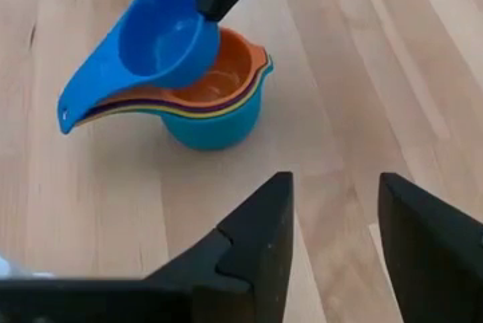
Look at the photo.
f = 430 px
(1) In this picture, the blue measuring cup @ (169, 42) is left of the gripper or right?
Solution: Left.
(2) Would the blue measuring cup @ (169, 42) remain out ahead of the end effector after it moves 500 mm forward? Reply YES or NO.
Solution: NO.
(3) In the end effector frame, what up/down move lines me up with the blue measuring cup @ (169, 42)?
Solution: 4 mm up.
